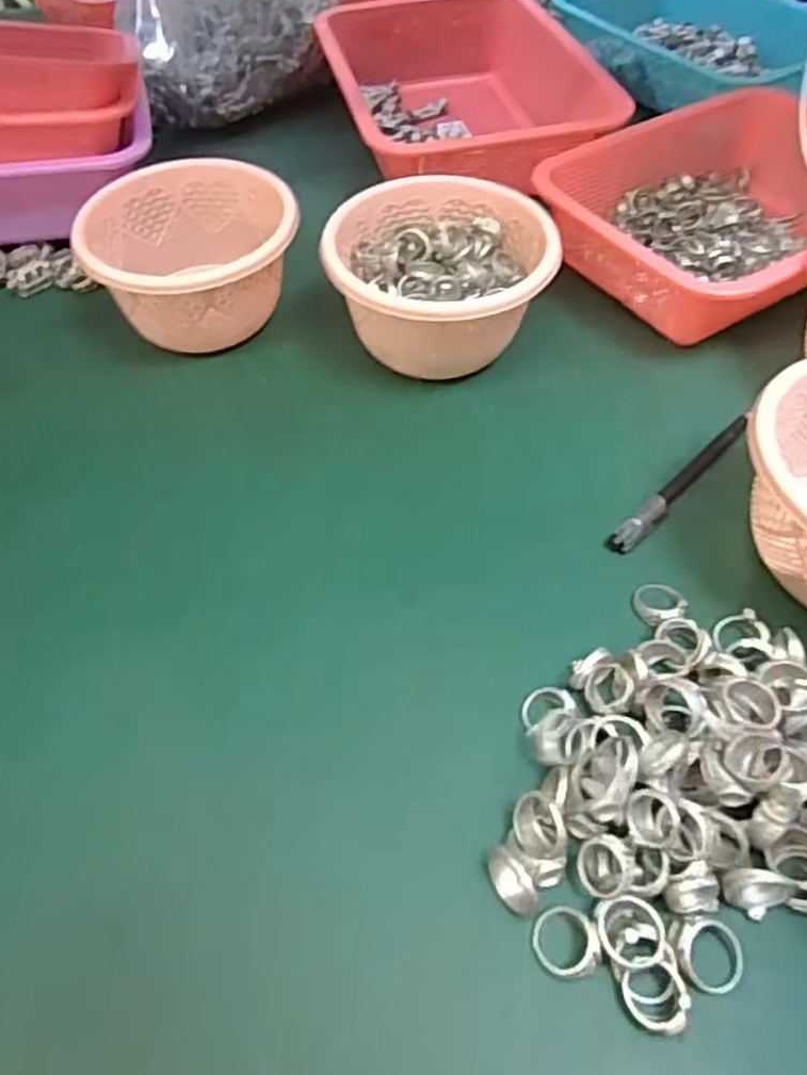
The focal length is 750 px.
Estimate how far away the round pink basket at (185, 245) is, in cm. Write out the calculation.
Edges: (69, 238), (294, 238)
Physical span ~ 16.6 cm
Span in pixels = 294 - 69 = 225 px
Distance from the camera = focal length * physical span / span in pixels = 750 * 16.6 / 225 = 55.3 cm
